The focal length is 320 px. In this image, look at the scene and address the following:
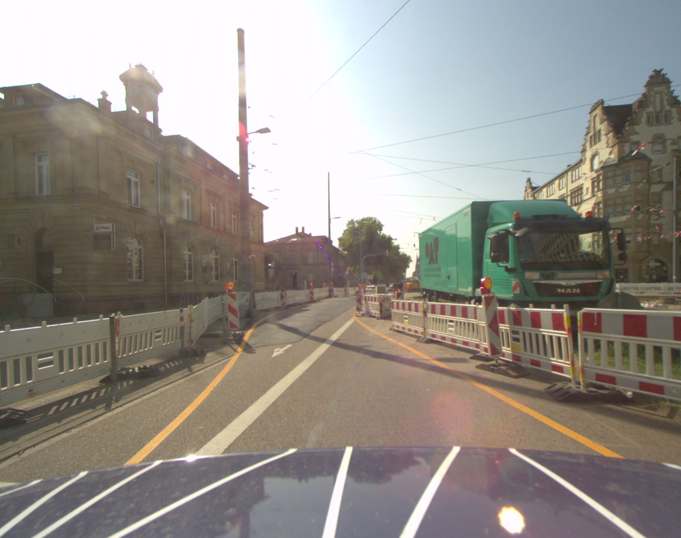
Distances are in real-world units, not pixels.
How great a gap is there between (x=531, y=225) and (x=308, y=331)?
25.3 ft

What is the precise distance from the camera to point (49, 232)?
1640 centimetres

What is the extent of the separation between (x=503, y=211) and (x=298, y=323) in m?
8.91

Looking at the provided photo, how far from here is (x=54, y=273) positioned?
53.2 feet

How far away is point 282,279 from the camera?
212ft

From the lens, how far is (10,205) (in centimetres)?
1677

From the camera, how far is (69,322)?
1381 cm

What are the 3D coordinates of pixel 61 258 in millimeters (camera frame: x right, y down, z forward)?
(-13778, -462, 16207)

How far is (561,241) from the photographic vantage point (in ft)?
25.9

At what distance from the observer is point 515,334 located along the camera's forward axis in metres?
5.00

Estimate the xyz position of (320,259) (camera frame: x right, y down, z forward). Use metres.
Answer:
(-3.74, -1.76, 63.41)

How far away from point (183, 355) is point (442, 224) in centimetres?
864

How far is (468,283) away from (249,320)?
9.86 m

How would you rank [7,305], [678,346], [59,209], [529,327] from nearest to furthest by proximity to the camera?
[678,346], [529,327], [7,305], [59,209]

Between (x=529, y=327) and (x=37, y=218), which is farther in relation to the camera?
(x=37, y=218)

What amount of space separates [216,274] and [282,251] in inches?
1503

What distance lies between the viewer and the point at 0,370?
3.98 metres

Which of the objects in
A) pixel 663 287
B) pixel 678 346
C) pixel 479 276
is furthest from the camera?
pixel 663 287

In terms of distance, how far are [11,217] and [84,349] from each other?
1773 centimetres

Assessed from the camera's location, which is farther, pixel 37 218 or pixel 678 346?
pixel 37 218

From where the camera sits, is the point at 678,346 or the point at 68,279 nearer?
the point at 678,346

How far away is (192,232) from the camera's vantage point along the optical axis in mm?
23270

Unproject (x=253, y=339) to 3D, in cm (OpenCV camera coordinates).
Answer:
(-259, 214, 953)
